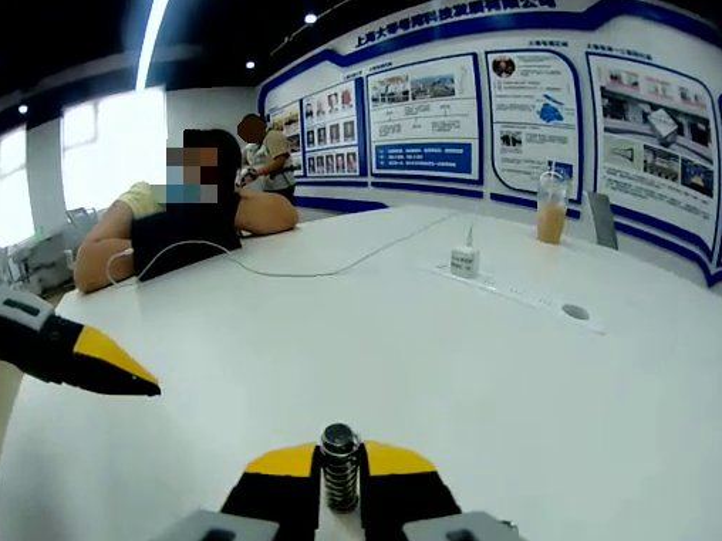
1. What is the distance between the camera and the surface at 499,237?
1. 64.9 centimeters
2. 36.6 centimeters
1
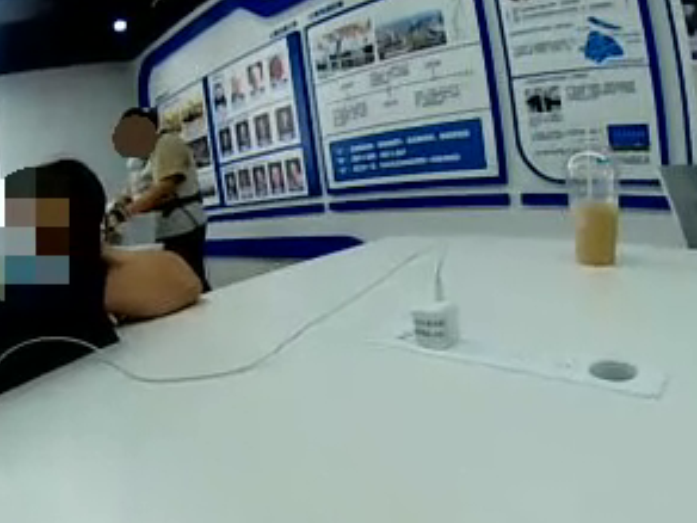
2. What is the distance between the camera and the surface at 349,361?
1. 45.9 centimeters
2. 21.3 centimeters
1
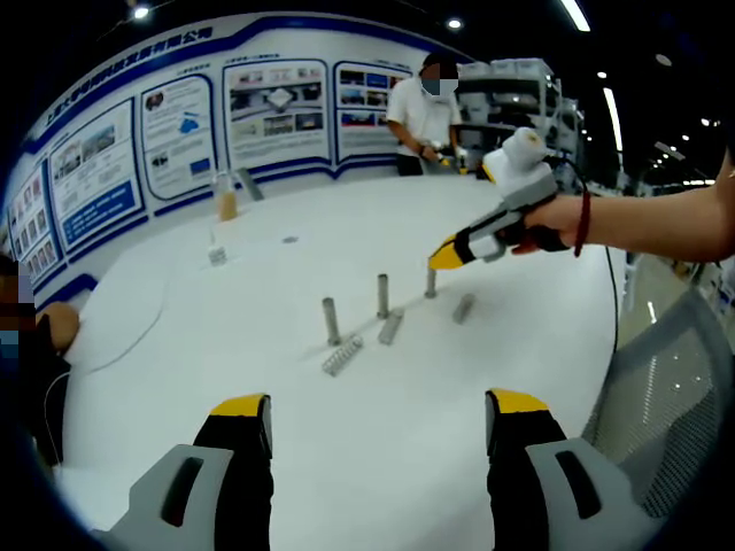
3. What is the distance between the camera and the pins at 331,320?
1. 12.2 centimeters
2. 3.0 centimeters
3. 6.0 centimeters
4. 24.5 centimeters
4
